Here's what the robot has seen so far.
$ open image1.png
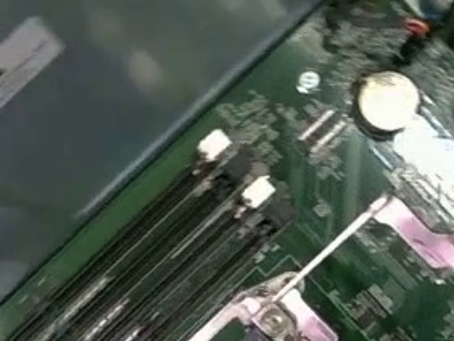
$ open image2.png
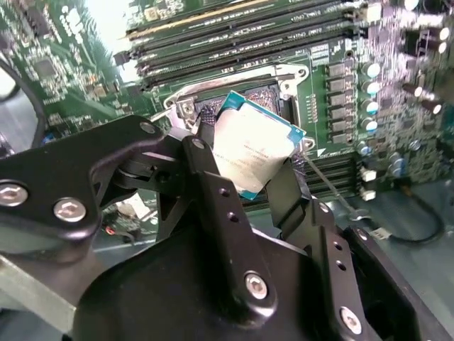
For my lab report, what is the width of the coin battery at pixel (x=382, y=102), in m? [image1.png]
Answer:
0.022 m
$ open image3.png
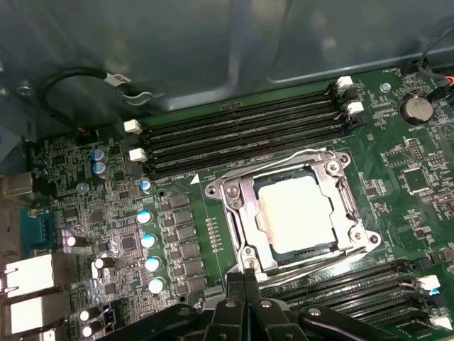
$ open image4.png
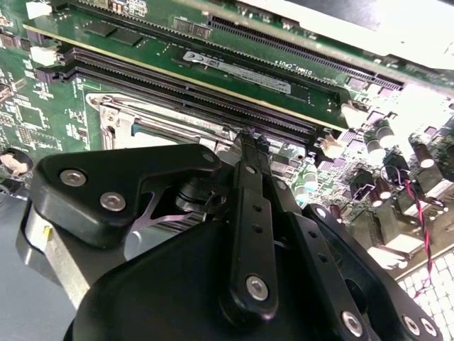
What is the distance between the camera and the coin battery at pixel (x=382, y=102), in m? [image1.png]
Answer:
0.213 m
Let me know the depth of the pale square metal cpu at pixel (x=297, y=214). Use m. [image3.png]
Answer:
0.176 m
